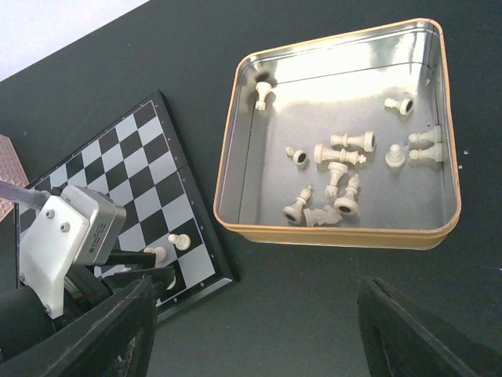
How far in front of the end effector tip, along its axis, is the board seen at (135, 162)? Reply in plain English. Estimated 28.2cm.
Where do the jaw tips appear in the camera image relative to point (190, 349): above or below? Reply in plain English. The jaw tips appear above point (190, 349) in the camera image.
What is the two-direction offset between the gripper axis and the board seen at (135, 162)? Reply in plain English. Move the gripper 14.8cm left and 6.5cm down.
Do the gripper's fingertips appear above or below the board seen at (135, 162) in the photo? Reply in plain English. In the photo, the gripper's fingertips are below the board seen at (135, 162).
